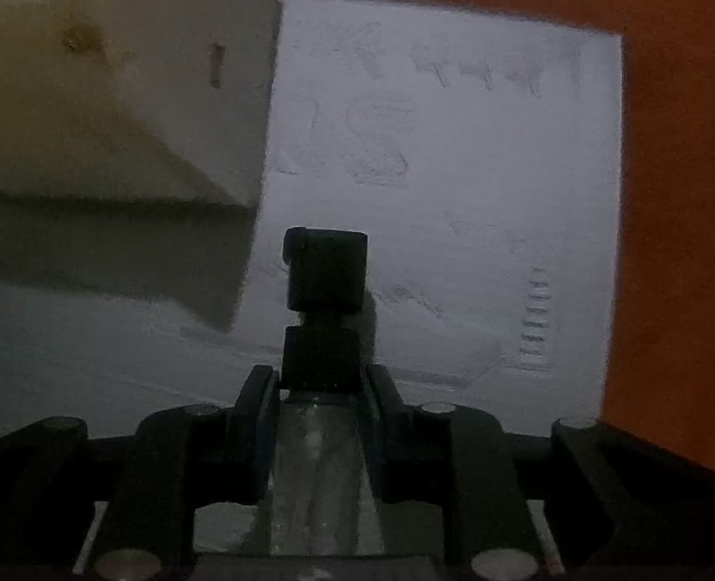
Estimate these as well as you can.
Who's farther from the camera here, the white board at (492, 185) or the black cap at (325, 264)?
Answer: the white board
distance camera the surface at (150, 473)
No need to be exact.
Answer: ~8 cm
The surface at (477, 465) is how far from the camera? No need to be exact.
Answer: ~8 cm
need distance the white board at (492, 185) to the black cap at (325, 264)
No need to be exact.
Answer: ~7 cm
